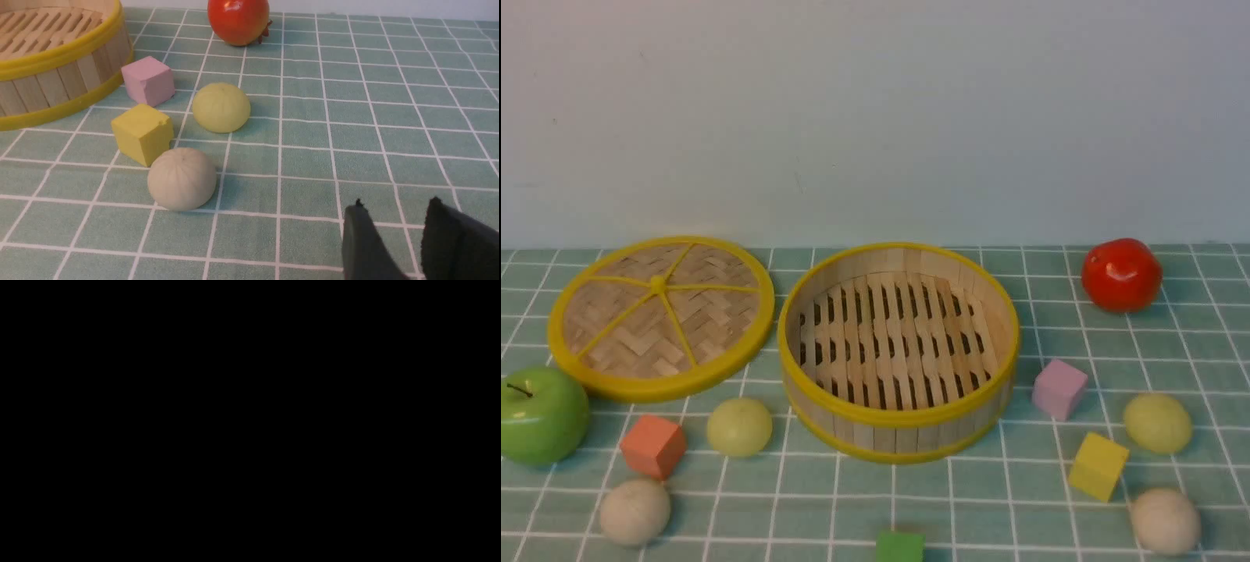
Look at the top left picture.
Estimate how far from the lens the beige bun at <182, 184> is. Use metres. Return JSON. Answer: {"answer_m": 0.256}
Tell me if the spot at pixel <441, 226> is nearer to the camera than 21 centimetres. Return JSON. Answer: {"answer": true}
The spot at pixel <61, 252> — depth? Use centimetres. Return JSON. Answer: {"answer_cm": 25.5}
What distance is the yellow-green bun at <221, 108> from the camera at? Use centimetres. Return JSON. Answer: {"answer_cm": 32.5}
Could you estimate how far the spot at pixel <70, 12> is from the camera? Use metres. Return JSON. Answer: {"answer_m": 0.455}
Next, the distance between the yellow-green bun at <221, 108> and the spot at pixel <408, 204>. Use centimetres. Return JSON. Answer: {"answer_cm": 17.9}
